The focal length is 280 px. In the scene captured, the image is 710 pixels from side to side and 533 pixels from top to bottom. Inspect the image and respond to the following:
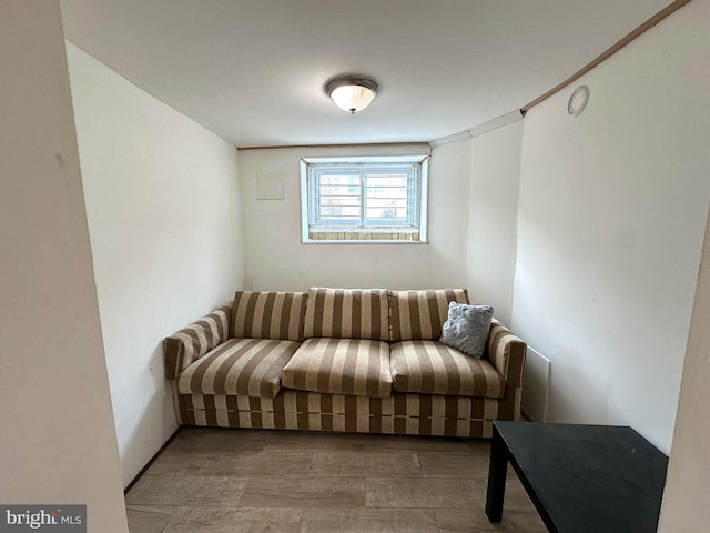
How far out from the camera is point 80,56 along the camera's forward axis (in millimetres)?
1245

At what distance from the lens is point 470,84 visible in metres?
1.63

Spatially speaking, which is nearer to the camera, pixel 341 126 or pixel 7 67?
pixel 7 67

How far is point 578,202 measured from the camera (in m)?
1.56

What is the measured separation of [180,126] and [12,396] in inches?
81.1

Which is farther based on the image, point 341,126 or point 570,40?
point 341,126

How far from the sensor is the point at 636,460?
109 centimetres

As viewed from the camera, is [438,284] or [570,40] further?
[438,284]

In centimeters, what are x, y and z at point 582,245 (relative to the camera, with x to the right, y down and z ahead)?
(125, -11, 153)

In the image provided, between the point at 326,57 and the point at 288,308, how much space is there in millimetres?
1837

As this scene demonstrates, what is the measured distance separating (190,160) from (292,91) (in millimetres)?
980

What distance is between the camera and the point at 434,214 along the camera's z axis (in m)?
2.78

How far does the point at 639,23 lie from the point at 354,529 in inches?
98.7

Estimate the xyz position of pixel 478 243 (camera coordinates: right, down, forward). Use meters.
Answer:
(1.12, -0.21, 2.52)

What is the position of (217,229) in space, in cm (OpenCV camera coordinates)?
(-121, -33, 246)

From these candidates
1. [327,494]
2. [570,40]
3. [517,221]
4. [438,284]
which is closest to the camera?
[570,40]

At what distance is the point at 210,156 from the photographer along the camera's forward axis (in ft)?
7.66

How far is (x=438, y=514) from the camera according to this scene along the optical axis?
4.45ft

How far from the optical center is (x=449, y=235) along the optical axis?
2.73 m

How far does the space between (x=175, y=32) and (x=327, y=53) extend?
25.2 inches

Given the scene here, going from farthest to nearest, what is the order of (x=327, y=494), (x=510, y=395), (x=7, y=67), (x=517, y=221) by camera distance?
(x=517, y=221)
(x=510, y=395)
(x=327, y=494)
(x=7, y=67)

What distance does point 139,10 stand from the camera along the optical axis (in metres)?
1.04

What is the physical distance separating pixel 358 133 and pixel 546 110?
1.36 meters
